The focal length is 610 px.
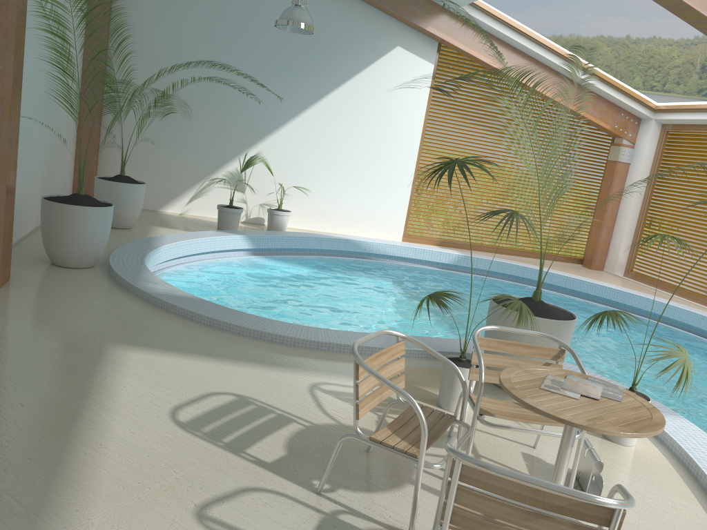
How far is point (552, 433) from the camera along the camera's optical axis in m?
3.17

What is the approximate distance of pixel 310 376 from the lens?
431 centimetres

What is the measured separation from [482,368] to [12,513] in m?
2.23

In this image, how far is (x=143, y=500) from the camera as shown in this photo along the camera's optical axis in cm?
262

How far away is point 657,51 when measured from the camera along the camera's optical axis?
52.6ft

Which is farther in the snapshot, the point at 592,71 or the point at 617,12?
the point at 617,12

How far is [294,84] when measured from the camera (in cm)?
1041

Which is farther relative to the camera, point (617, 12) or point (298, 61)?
point (617, 12)

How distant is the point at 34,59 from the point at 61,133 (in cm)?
193

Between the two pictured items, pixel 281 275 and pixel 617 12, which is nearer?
pixel 281 275

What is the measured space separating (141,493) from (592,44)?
1737 cm

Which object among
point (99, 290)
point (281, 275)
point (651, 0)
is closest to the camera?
point (99, 290)

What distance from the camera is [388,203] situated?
1132 centimetres

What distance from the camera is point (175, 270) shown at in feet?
25.1

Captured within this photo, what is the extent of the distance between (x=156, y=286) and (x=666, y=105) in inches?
387

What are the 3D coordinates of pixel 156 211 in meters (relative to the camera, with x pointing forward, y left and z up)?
(10.30, 3.32, 0.90)

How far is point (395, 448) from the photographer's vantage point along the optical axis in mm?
2694

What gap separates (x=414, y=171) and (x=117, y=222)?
5.41 metres

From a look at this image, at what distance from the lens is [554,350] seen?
3.57 meters

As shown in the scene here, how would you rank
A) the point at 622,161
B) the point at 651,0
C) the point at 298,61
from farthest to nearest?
the point at 651,0 > the point at 622,161 > the point at 298,61

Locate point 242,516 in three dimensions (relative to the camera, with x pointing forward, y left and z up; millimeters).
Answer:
(2630, 476, -1081)

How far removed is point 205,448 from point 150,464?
0.30 meters

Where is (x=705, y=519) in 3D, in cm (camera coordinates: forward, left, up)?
(327, -188, -136)
